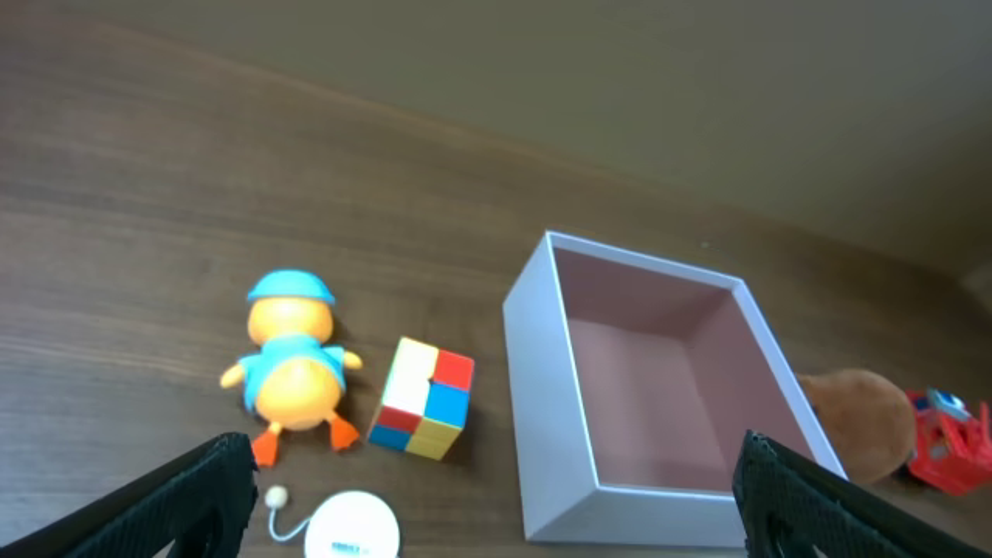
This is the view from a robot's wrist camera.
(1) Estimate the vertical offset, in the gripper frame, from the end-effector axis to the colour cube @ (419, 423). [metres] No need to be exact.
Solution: Down: 0.13 metres
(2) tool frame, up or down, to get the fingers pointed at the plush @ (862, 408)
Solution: Down
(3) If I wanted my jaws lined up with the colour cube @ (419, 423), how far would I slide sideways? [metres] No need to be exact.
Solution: Left: 0.04 metres
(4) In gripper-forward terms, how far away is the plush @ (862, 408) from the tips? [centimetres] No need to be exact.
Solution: 25 centimetres
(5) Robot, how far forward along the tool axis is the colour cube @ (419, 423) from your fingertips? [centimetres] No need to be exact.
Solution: 16 centimetres
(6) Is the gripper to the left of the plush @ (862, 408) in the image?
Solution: Yes
